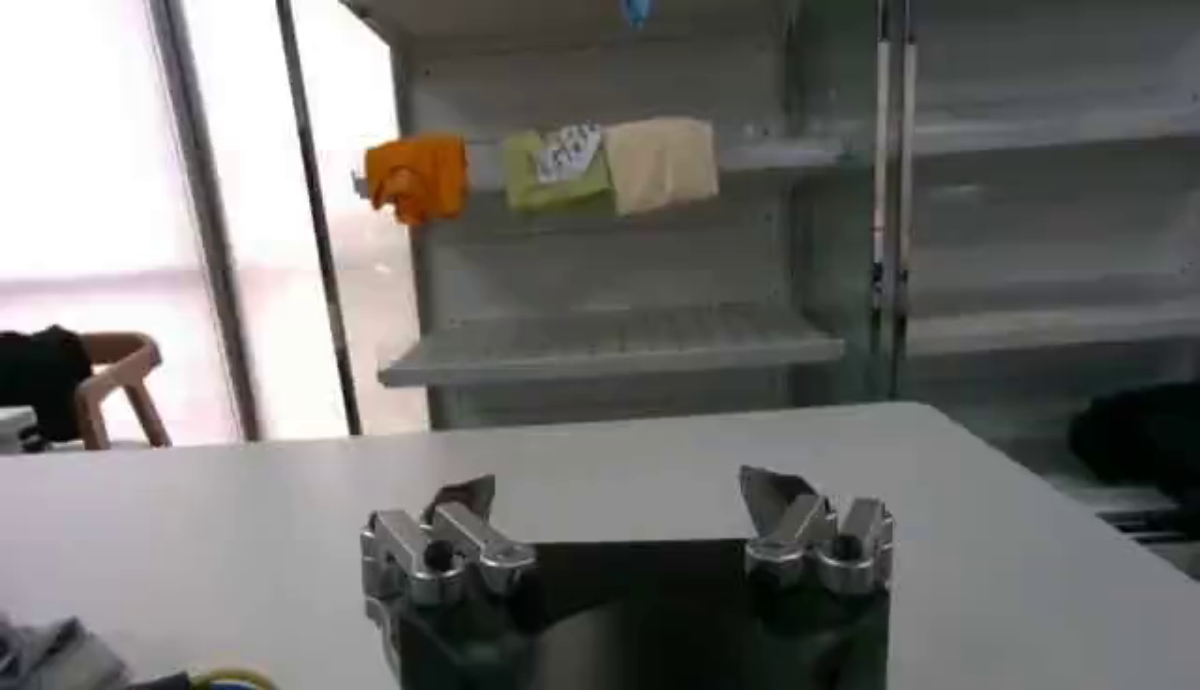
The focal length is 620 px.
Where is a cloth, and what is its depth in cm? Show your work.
Location: (660, 149)
Endpoints: (612, 172), (713, 153)
Apparent span = √((713 - 612)² + (172 - 153)²) = 103 px
Physical span ≈ 18.5 cm
Depth = focal length · physical span / apparent span = 620 · 18.5 / 103 = 111.4 cm
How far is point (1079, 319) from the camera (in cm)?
123.2
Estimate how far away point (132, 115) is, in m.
1.759
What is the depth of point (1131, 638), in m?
0.311
